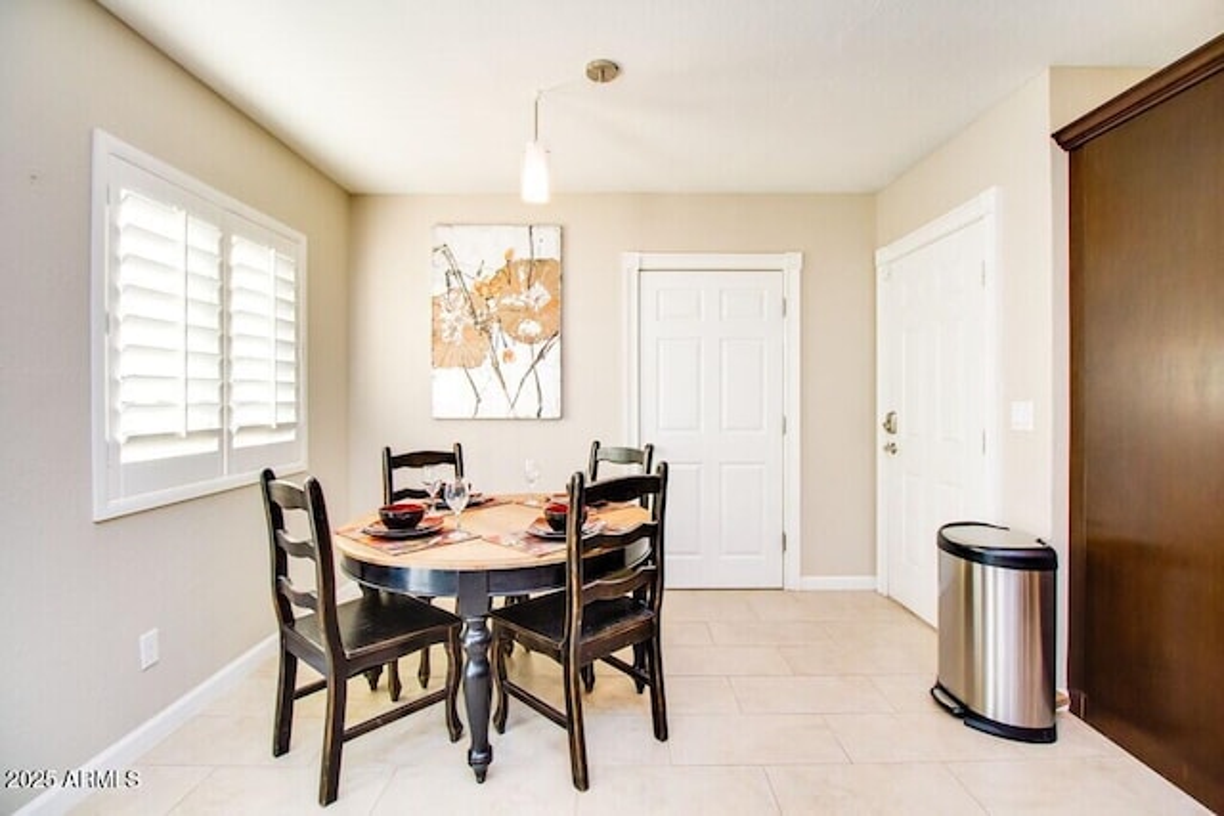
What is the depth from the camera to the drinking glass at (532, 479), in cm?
231.6
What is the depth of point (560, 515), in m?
1.960
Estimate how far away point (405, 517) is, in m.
1.953
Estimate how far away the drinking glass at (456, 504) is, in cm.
199.5
